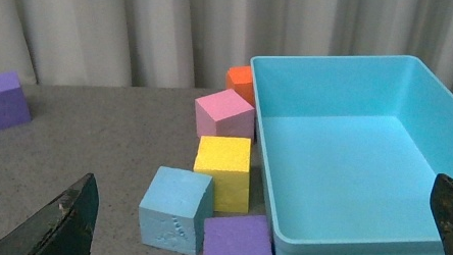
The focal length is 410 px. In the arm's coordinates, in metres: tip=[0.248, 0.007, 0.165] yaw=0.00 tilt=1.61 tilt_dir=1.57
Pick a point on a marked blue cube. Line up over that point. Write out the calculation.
Marked blue cube: at (177, 208)
Where the gripper would land: below the image
Offset right in the image ≈ -0.058 m
Offset up in the image ≈ 0.218 m
Image right, in the arm's axes = (cos(yaw), sin(yaw)) = (cos(0.00), sin(0.00)) = (1.000, 0.000)
Image up, in the arm's axes = (-sin(yaw), cos(yaw)) = (0.000, 1.000)
Move = offset right × image right + offset up × image up = -0.058 × (1.000, 0.000) + 0.218 × (0.000, 1.000) = (-0.058, 0.218) m
New position = tip + move = (0.248, 0.007) + (-0.058, 0.218) = (0.190, 0.225) m
Distance to move = √((-0.058)² + 0.218²) = 0.226 m
Lined up before the move (within 0.02 m)? 0.226 ≥ 0.02, so no
